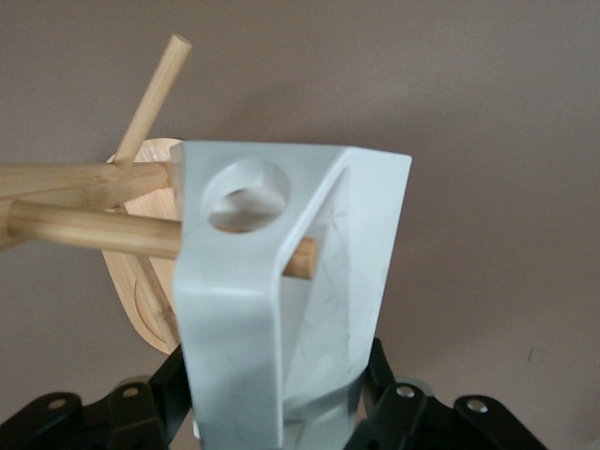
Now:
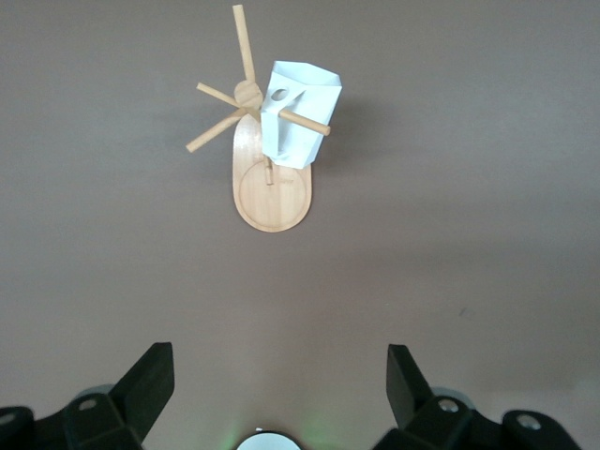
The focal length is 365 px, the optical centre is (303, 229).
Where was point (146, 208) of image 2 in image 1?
out of view
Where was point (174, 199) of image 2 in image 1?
[20, 361]
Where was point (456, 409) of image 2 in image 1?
on the gripper
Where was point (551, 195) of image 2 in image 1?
out of view
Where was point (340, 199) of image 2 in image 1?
hidden
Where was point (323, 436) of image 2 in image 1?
out of view
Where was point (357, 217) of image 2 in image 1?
hidden
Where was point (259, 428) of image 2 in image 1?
out of view
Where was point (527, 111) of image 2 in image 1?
[555, 39]
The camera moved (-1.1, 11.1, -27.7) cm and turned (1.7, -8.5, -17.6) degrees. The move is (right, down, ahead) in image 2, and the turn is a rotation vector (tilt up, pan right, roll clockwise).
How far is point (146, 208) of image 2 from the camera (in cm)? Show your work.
Match in image 1: out of view, so can't triangulate
Estimated depth ≈ 65.7 cm
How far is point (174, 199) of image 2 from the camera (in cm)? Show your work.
Match in image 1: (20, 361)
Lens distortion: small
Corrected for the turn = (20, 361) rotated by (-1.7, 8.5, 17.6) degrees = (71, 283)
Shift in x = 71 − 174 = -103 px
Pixels from centre = 71 − 303 = -232 px
Depth = (focal length × move right − pixels from centre × move ahead) ÷ shift = (365 × (-1.1) − (-232) × (-27.7)) ÷ (-103) = (-401.5 − 6426.4) ÷ (-103) = -6827.9 ÷ (-103) = 66.3 cm
